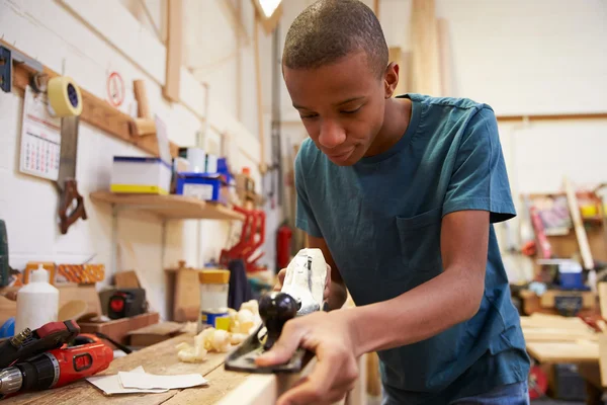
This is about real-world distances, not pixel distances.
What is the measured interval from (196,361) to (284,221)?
451 centimetres

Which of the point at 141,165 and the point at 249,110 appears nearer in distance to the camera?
the point at 141,165

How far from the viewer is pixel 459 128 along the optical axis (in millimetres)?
997

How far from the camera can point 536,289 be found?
454 centimetres

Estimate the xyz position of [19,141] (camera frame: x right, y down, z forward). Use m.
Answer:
(-0.92, -0.20, 1.53)

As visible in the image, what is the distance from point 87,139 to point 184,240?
1.29 metres

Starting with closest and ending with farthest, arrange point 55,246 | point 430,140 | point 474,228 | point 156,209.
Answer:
point 474,228 < point 430,140 < point 55,246 < point 156,209

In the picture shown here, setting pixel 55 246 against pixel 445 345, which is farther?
pixel 55 246

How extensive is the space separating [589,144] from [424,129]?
17.1 ft

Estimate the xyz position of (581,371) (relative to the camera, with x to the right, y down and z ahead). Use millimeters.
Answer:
(1981, 1201, 3363)

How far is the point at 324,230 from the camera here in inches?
49.9

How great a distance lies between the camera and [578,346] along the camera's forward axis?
3.08 m

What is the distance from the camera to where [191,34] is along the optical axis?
11.1 ft

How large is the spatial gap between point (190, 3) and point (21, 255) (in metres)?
2.32

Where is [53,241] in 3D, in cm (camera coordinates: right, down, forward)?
(-91, 14, 171)

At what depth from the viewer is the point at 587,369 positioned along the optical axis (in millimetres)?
3305

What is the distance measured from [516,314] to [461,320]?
0.50 meters

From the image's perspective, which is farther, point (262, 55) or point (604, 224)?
point (262, 55)

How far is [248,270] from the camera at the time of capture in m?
3.83

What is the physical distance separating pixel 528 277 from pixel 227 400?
538 centimetres

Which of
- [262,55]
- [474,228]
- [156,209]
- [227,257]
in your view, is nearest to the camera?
[474,228]

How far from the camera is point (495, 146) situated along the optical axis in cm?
96

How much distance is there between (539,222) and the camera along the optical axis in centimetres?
514
